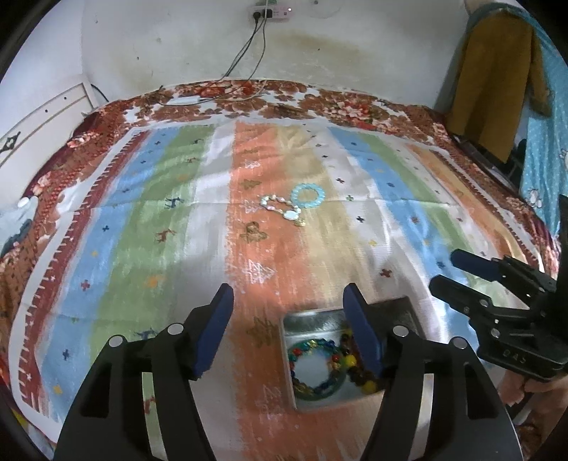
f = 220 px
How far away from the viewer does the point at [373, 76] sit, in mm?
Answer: 865 millimeters.
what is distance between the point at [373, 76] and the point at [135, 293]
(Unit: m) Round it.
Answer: 1.29 meters.
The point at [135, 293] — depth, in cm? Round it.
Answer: 22 centimeters.
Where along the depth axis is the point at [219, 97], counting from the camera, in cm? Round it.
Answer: 75 centimeters.
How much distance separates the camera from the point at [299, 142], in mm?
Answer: 565 millimeters.
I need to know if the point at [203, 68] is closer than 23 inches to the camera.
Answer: No.
